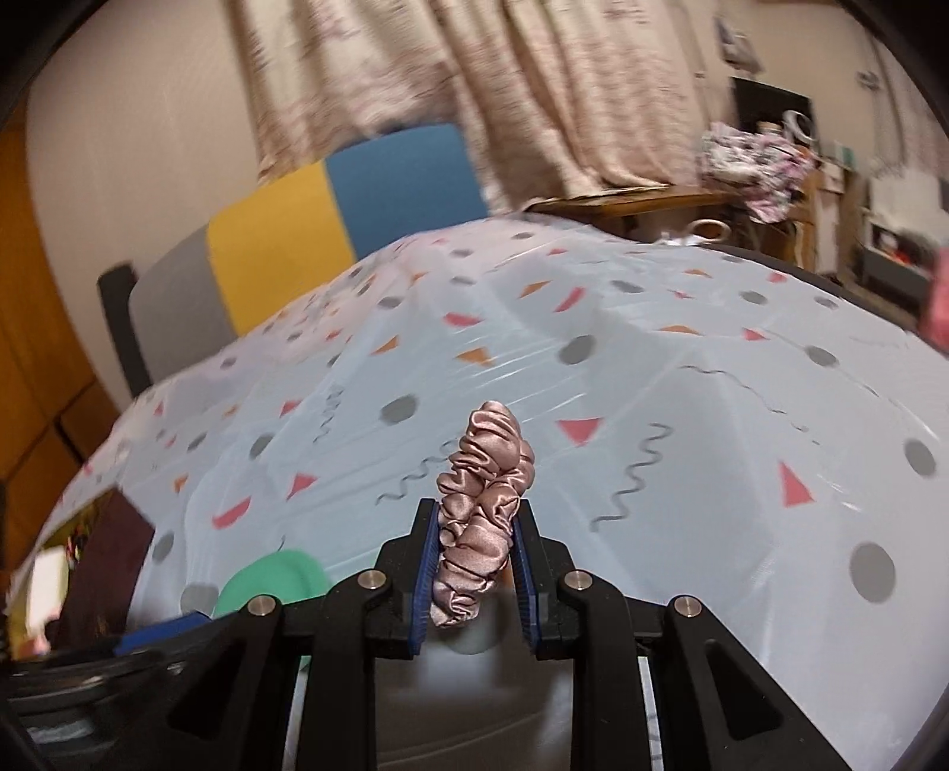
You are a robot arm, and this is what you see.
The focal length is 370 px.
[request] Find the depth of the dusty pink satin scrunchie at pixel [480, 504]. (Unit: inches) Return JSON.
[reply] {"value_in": 4.3}
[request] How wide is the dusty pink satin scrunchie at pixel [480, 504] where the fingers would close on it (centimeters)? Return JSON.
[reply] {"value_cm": 2.3}
